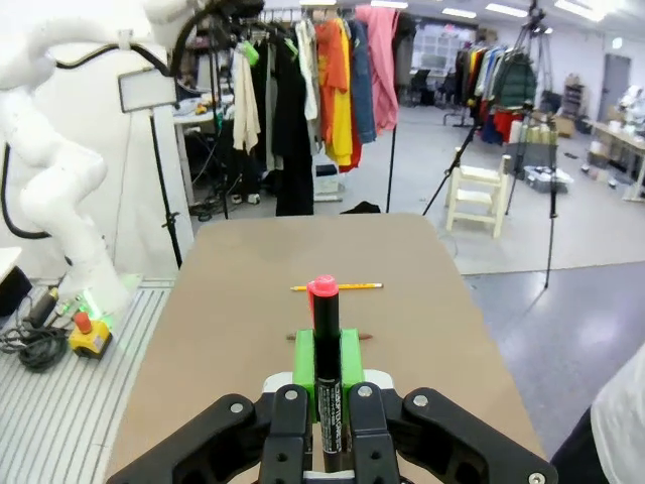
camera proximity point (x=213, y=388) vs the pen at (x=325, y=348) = pen at (x=325, y=348)
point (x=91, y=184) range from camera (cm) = 71.2
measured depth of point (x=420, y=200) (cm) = 312.5
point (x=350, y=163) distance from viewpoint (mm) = 1850
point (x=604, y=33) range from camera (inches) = 186.7
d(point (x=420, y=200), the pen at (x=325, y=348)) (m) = 3.163
